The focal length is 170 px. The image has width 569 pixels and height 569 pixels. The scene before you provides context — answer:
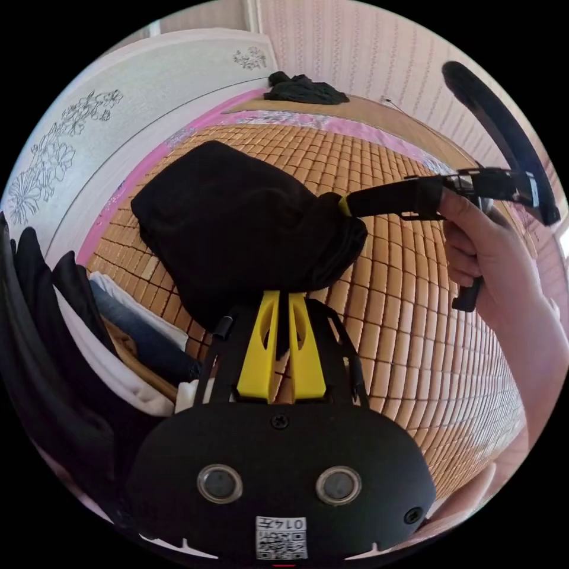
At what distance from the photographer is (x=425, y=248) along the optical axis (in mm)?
217

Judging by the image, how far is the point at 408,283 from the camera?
0.200 m

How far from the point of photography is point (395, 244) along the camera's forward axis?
219mm

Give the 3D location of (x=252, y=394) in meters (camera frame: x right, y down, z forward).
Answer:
(-0.014, 0.042, 0.059)

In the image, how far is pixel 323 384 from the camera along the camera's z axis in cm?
6.2

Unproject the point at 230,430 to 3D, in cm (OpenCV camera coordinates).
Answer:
(-1.8, 4.6, 4.1)

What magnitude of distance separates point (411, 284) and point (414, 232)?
0.104 m

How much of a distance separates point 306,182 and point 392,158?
285 millimetres

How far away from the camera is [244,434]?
0.133ft

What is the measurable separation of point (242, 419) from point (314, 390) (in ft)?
0.100

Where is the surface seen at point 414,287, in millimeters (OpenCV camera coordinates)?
(184, -4, 199)

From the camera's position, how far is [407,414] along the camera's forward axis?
0.149m

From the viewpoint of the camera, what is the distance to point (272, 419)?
0.151 ft

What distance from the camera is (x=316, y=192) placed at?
0.254m

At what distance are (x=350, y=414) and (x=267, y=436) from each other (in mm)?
29

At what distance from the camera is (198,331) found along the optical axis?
6.86 inches

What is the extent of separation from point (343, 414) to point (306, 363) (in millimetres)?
29

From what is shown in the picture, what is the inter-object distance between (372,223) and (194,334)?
0.294m
